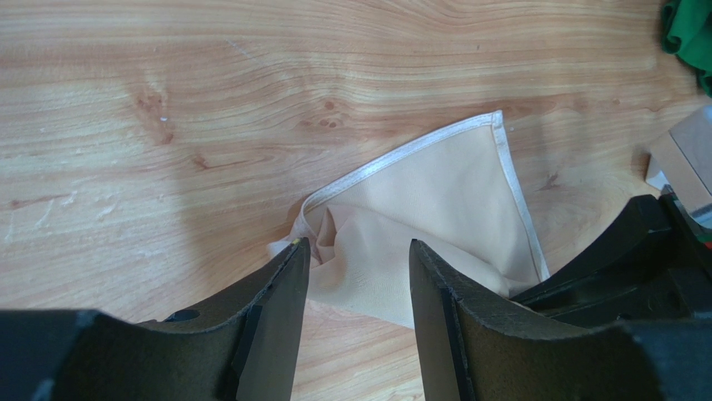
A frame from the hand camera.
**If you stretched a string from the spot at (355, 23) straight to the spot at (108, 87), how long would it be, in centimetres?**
13.6cm.

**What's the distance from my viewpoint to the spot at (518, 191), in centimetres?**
27.8cm.

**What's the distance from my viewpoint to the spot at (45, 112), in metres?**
0.158m.

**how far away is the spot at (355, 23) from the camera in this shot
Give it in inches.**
8.5in.

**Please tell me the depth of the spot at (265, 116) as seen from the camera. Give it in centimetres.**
19.8cm.

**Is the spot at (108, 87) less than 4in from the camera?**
No.

